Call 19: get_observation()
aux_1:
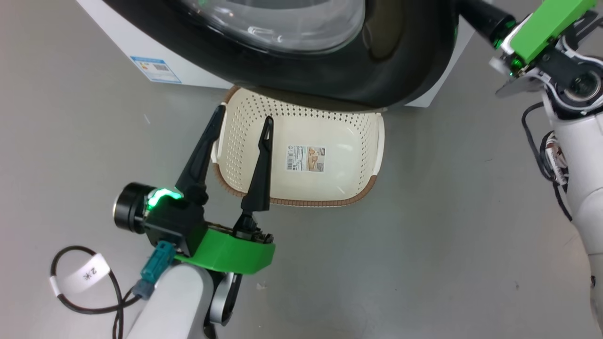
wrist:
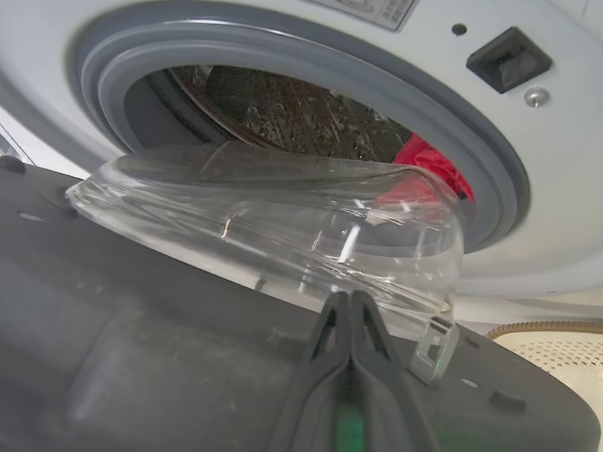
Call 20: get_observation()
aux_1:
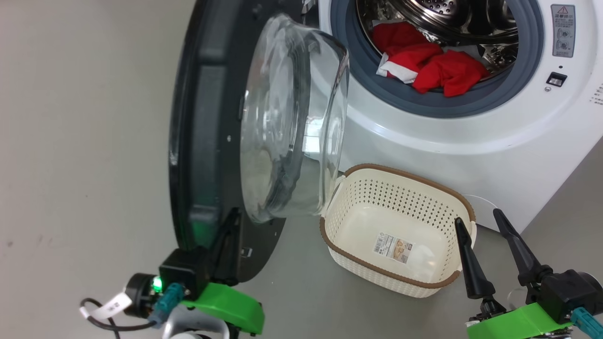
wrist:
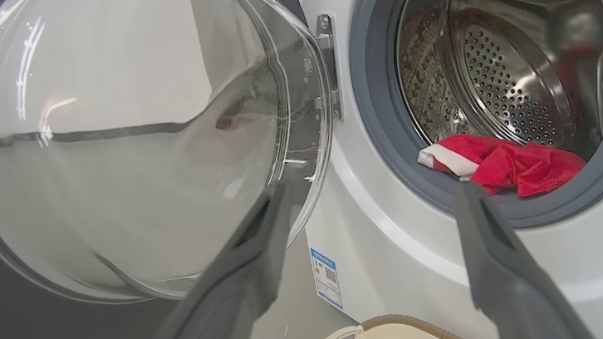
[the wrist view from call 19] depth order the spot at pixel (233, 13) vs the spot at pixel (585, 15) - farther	the spot at pixel (233, 13)
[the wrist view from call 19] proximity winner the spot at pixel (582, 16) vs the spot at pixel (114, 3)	the spot at pixel (582, 16)
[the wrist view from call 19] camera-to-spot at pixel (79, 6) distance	22.0 cm
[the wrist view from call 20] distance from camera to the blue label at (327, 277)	73.0 cm
